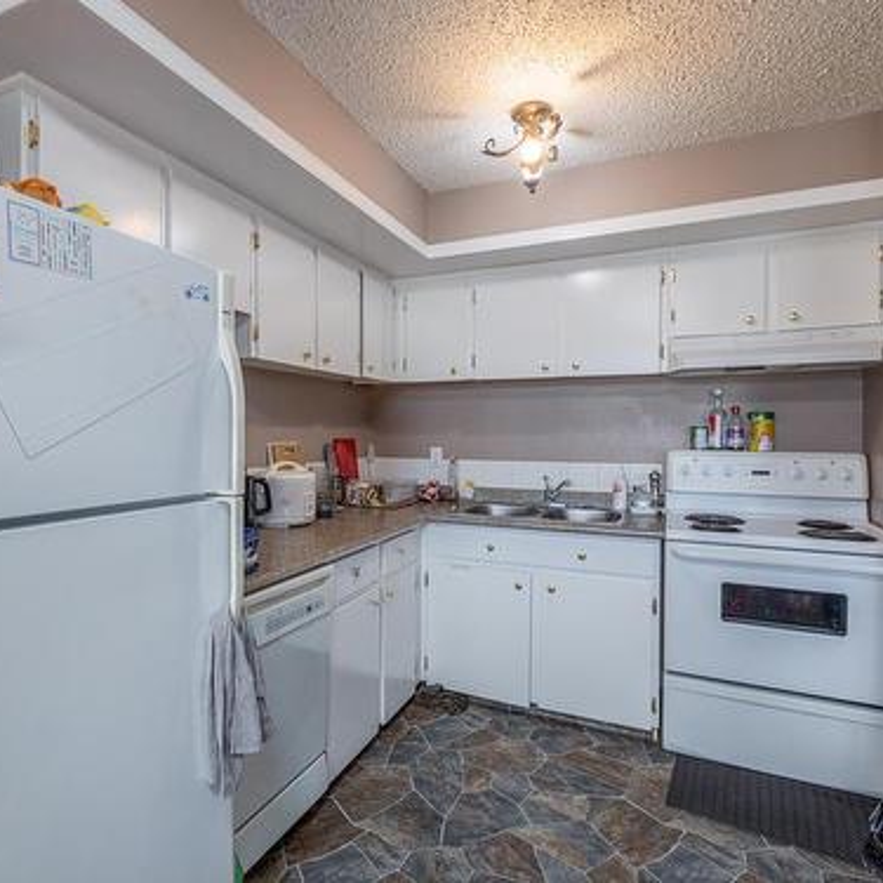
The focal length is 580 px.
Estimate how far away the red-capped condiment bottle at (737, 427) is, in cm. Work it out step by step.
Edges: (735, 404), (737, 450)
Real size: about 22.2 cm
Size in pixels = sqrt((737 - 735)^2 + (450 - 404)^2) = 46 px
Depth = focal length * real size / size in pixels = 580 * 22.2 / 46 = 279.9 cm
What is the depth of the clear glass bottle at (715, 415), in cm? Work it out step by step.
Edges: (717, 388), (716, 449)
Real size: about 30.0 cm
Size in pixels = sqrt((717 - 716)^2 + (449 - 388)^2) = 61 px
Depth = focal length * real size / size in pixels = 580 * 30.0 / 61 = 285.2 cm
